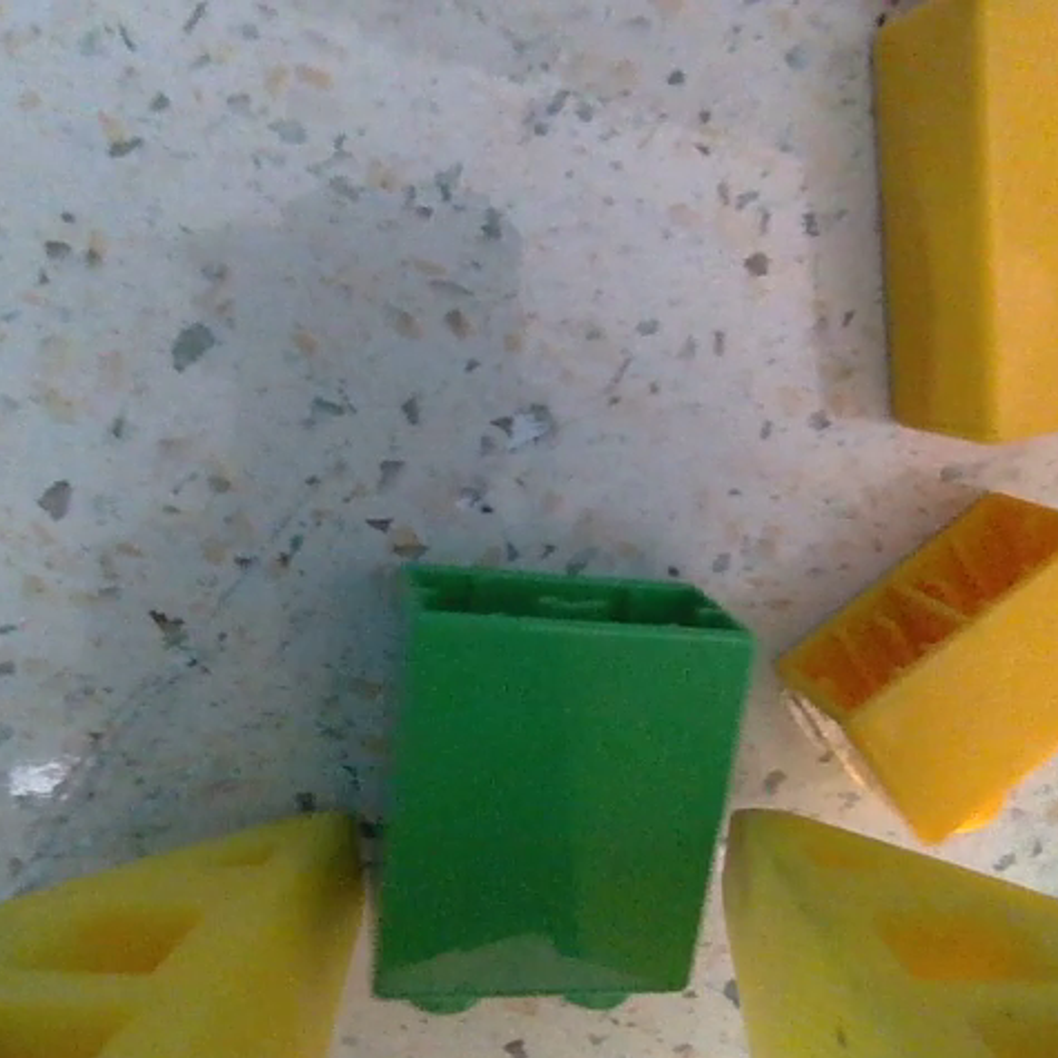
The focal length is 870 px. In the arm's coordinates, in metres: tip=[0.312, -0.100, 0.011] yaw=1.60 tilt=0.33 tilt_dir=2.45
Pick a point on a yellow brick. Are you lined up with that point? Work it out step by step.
Yellow brick: pixel (1056, 134)
Spot straight below the gripper: (537, 851)
Gap right in the picture ≈ 0.042 m
Gap up in the picture ≈ 0.071 m
Picture right, in the arm's axes = (cos(yaw), sin(yaw)) = (cos(1.60), sin(1.60)) = (-0.029, 1.000)
Picture up, in the arm's axes = (-sin(yaw), cos(yaw)) = (-1.000, -0.029)
Move = gap right · picture right + gap up · picture up = 0.042 · (-0.029, 1.000) + 0.071 · (-1.000, -0.029) = (-0.072, 0.040) m
Goal = tip + move = (0.312, -0.100) + (-0.072, 0.040) = (0.240, -0.060) m
Length of the move = √((-0.072)² + 0.040²) = 0.082 m
Lined up (within 0.02 m)? 0.082 ≥ 0.02, so no
